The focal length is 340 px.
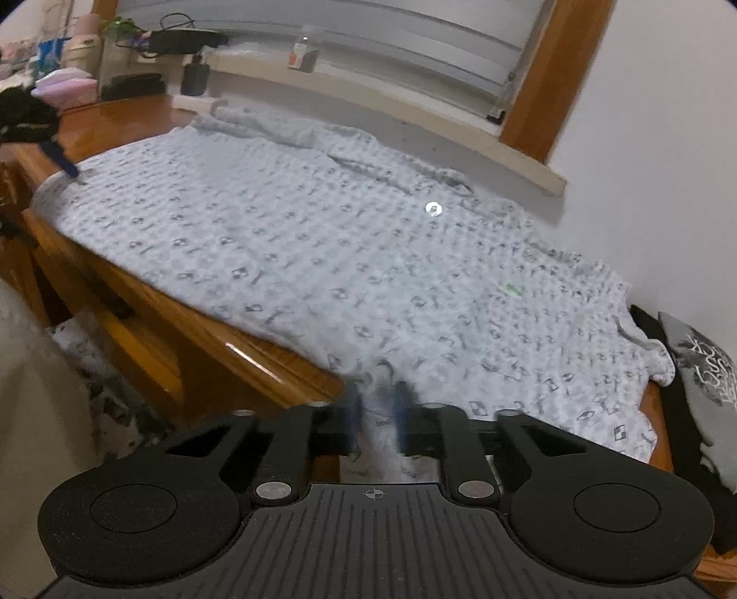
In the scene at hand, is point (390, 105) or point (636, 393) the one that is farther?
point (390, 105)

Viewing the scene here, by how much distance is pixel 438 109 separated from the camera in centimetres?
52.7

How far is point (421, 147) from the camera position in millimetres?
491

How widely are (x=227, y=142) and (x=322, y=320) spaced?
0.340 m

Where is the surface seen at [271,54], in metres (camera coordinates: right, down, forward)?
(-0.217, -0.526, 0.539)

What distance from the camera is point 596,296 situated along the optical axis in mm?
385

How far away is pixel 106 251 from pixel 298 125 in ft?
1.256

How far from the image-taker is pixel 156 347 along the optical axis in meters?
0.279

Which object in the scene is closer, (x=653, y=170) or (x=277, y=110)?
(x=653, y=170)

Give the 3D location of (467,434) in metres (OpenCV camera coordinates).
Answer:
(0.022, 0.030, 0.079)

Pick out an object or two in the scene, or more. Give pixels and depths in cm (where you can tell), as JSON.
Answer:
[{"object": "window sill", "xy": [421, 114]}, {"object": "small bottle", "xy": [302, 53], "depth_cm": 44.5}, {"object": "grey printed panel", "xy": [699, 378]}, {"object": "white shirt", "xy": [323, 249], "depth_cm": 26.2}, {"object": "wooden worktop", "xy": [258, 355], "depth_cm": 18.1}, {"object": "dark bottle", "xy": [195, 76], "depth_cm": 48.7}]

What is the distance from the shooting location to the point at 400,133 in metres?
0.491

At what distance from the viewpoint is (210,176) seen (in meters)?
0.305

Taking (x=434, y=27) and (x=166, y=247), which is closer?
(x=166, y=247)

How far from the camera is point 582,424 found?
201 mm

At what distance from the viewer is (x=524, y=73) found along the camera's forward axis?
0.401m

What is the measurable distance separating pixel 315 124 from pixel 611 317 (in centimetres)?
51.2

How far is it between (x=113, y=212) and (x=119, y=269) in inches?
2.90
